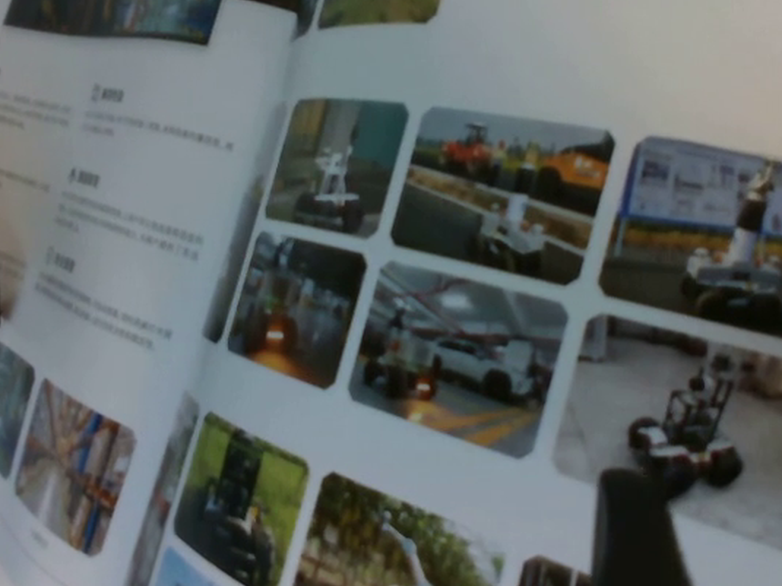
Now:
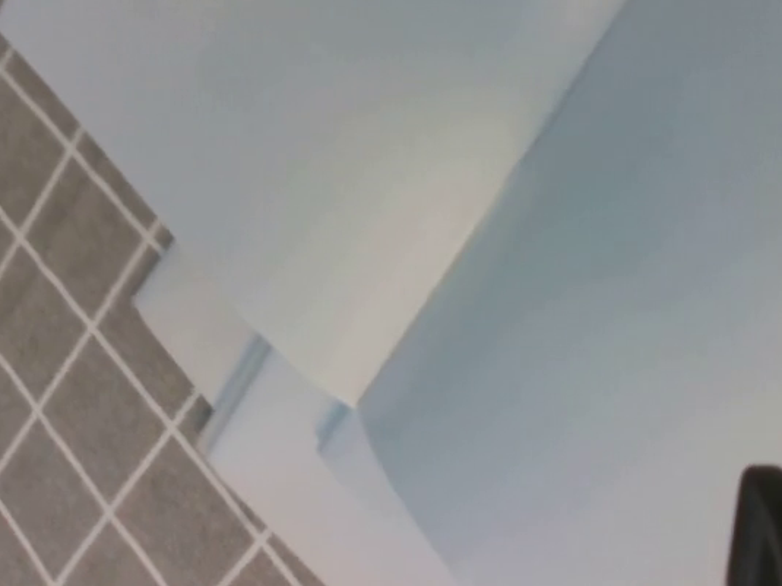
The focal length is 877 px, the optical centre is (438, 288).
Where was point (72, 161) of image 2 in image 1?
out of view
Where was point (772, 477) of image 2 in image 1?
on the gripper
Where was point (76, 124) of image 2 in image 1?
out of view
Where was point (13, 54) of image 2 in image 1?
out of view
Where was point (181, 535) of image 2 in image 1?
out of view
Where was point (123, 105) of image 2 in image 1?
out of view
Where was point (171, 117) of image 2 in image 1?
out of view
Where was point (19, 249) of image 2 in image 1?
out of view
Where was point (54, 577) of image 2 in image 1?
out of view
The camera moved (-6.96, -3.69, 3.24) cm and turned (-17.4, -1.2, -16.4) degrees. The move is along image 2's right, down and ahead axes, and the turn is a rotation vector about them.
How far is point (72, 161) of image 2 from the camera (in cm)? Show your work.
Match in image 1: out of view, so can't triangulate
Estimated depth ~ 28.6 cm
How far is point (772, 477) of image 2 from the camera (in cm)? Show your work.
Match in image 1: it moves with the camera, so can't triangulate
Estimated depth ~ 11.0 cm
